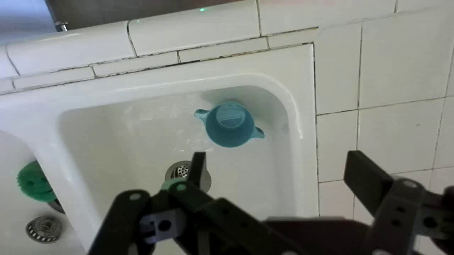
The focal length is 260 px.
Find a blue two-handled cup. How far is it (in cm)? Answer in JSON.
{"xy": [230, 131], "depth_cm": 54.9}
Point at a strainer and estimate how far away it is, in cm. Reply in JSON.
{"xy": [43, 229], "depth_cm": 66.6}
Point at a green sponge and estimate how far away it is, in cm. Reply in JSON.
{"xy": [35, 182], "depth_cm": 60.0}
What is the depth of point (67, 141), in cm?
42.3
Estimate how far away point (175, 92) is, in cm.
35.0
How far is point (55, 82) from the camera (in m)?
0.341
